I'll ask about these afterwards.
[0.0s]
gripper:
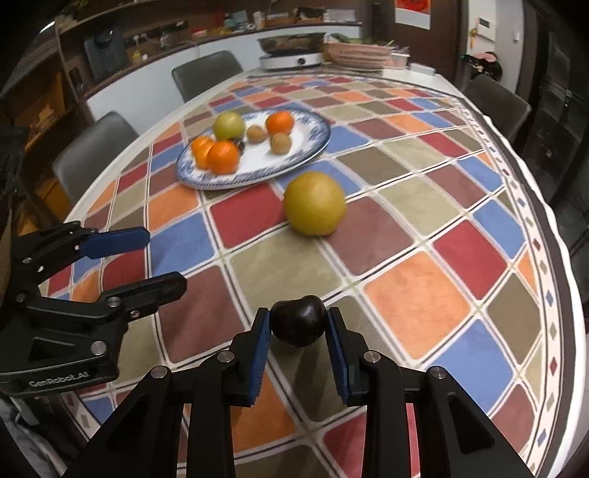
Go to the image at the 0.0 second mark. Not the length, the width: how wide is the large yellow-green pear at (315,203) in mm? ~48 mm
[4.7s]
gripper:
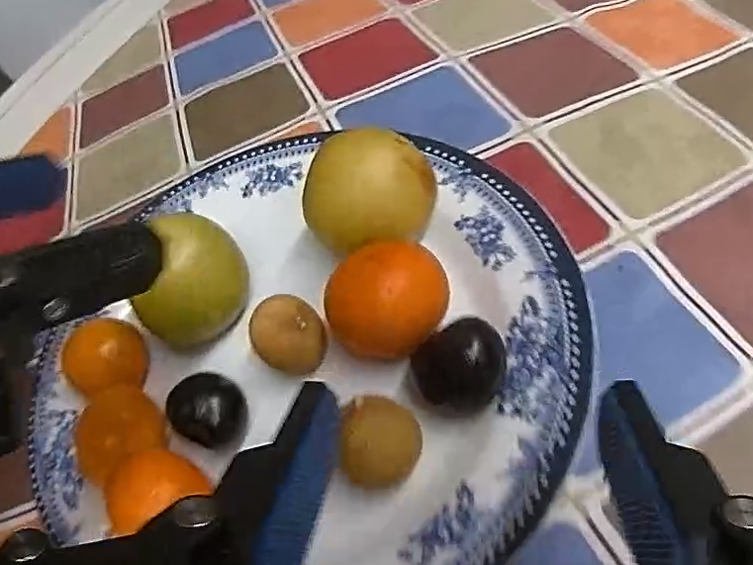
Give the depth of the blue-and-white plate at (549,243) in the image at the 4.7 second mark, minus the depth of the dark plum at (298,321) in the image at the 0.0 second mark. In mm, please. 110 mm
